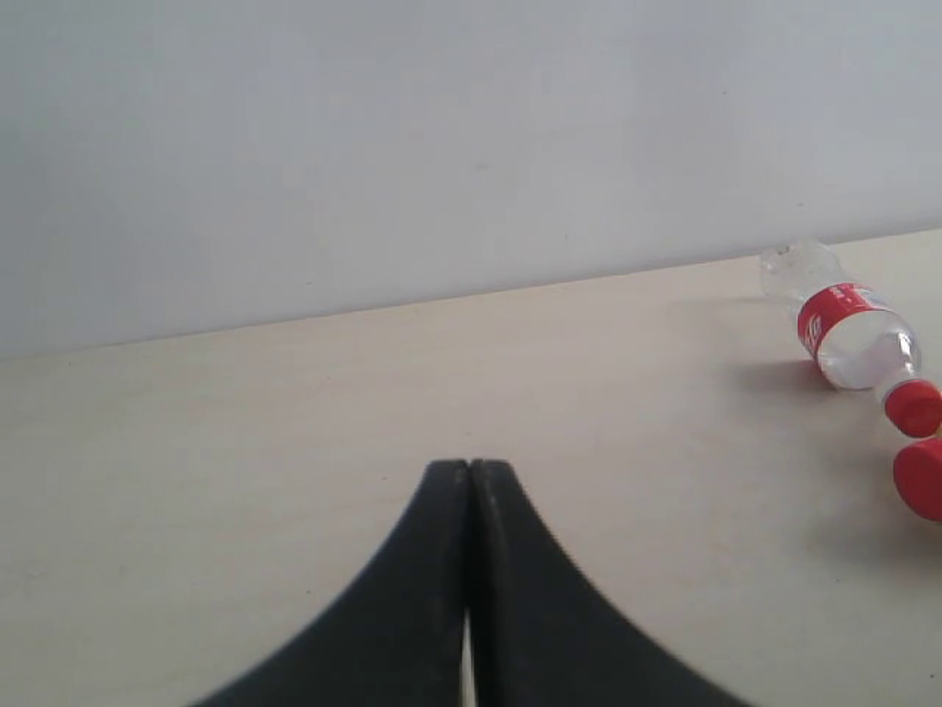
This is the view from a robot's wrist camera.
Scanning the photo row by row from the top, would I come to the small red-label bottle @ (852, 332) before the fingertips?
Yes.
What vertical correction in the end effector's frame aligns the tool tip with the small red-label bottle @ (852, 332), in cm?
For the arm to point straight at the small red-label bottle @ (852, 332), its up/down shift in the end effector's frame is 10.5 cm down.
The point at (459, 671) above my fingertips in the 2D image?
No.
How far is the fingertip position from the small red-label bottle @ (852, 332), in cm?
Measured from the fingertips, the small red-label bottle @ (852, 332) is 44.4 cm away.
